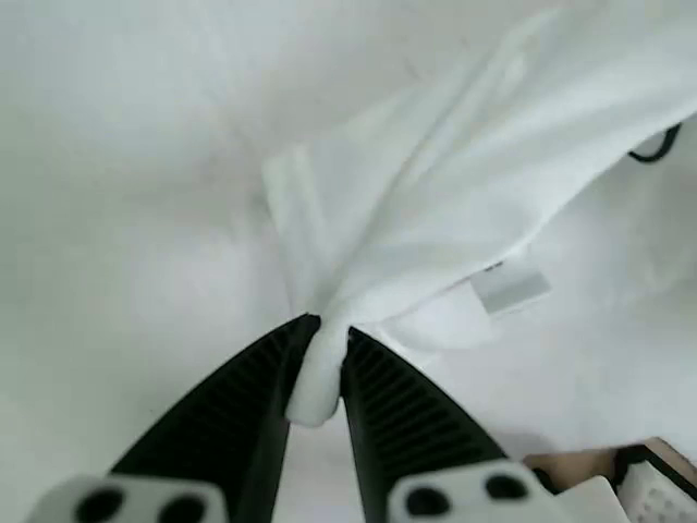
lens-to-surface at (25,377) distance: 28.5cm
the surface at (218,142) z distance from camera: 23.4cm
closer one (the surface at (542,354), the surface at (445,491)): the surface at (445,491)
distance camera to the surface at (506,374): 25.5cm
